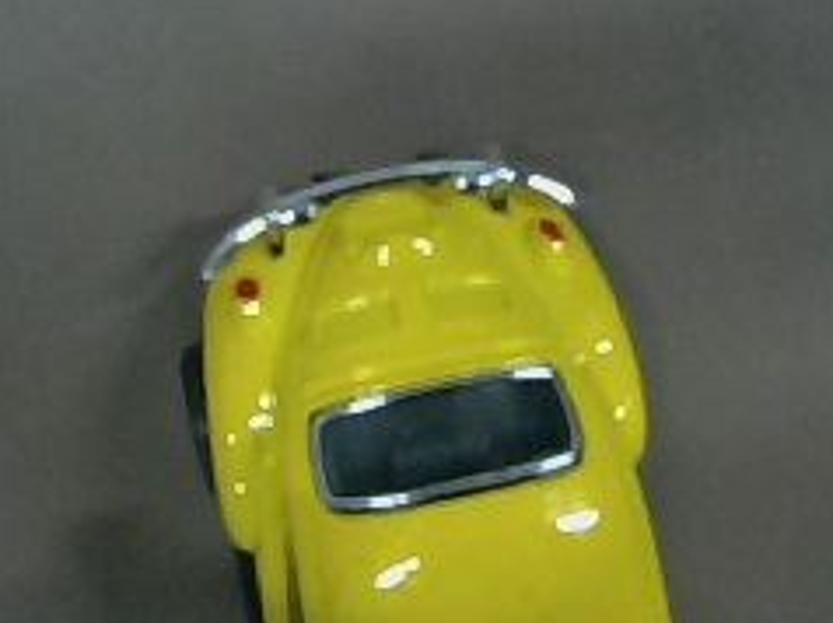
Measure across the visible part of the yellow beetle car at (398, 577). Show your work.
Real size ≈ 4.0 cm
Opposite edges: (249, 602), (653, 535)
Apparent size = sqrt((653 - 249)^2 + (602 - 535)^2) = 410 px
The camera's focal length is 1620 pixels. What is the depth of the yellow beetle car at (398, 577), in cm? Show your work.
Depth = focal length * real size / apparent size = 1620 * 4.0 / 410 = 15.8 cm
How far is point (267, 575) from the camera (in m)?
0.158
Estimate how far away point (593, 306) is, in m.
0.164
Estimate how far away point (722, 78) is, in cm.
18.3
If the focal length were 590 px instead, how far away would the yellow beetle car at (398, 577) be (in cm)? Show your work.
Depth = focal length * real size / apparent size = 590 * 4.0 / 410 = 5.8 cm
